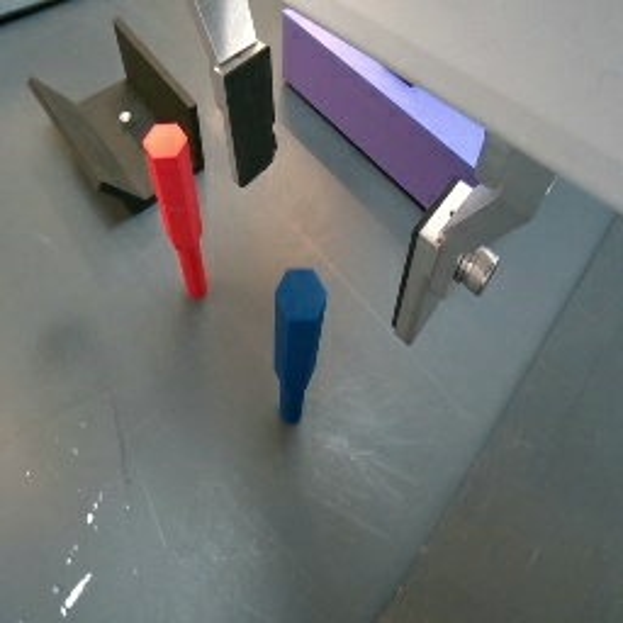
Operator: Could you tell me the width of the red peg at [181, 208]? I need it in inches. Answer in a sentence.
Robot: In reality, the red peg at [181, 208] is 0.8 in wide.
